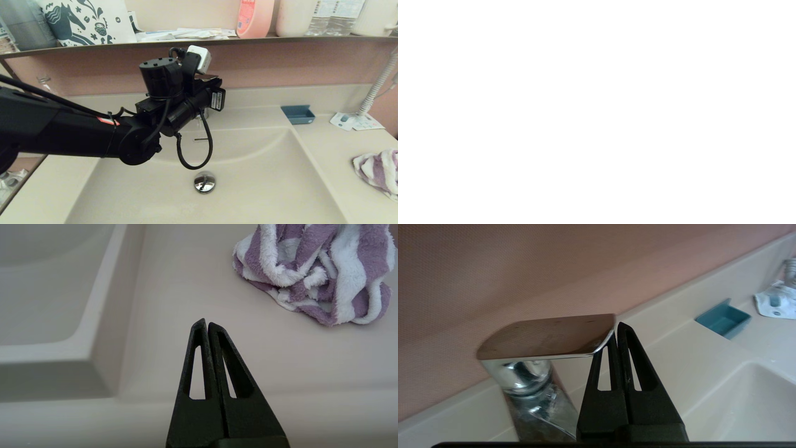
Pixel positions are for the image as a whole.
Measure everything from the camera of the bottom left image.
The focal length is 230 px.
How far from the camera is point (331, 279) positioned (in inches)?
8.43

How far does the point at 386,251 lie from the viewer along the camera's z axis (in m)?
0.20

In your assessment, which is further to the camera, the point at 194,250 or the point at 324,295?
the point at 194,250

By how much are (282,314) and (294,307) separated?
1.4cm

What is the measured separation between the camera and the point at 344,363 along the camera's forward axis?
0.678 ft

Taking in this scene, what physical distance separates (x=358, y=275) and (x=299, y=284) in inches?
1.89

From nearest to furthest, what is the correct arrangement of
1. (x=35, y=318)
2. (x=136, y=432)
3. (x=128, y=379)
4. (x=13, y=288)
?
(x=136, y=432), (x=128, y=379), (x=35, y=318), (x=13, y=288)

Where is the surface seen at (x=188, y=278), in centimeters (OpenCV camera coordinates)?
(-1.3, -7.3, 28.8)

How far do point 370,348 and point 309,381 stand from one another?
0.243 ft

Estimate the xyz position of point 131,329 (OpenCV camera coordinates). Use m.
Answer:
(-0.073, -0.008, 0.240)

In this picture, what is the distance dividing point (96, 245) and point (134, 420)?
293 mm

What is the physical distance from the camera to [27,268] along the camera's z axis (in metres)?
0.36

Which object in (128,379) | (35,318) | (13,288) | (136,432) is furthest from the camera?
(13,288)

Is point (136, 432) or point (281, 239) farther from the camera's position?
point (281, 239)

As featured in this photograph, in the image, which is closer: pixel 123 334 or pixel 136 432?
pixel 136 432

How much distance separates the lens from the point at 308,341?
22.4cm

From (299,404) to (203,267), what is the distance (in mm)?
202

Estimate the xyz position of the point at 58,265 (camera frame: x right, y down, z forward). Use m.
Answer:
(-0.225, -0.113, 0.354)

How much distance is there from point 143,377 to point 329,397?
155 millimetres

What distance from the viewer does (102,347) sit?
0.17 metres

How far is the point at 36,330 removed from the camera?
26.7 centimetres

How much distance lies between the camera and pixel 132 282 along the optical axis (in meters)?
0.27

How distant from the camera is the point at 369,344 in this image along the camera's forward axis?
8.62 inches
